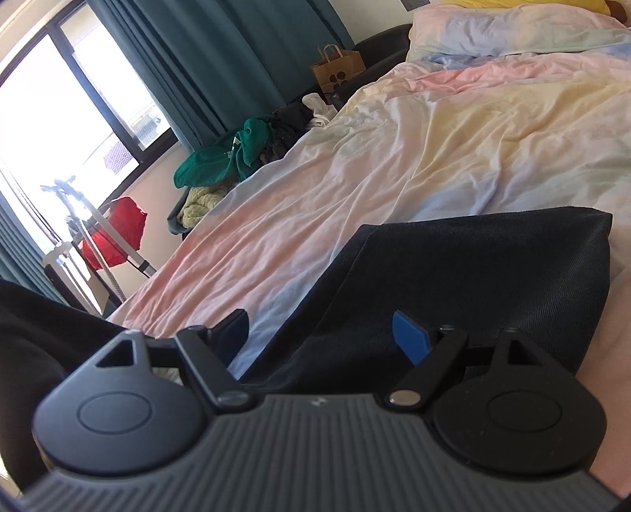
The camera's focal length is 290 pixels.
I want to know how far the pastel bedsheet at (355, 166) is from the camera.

0.490 m.

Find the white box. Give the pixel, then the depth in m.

I can't see the white box here.

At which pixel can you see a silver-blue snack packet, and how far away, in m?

I can't tell, because I don't see any silver-blue snack packet.

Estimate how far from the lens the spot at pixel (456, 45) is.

0.648 m.

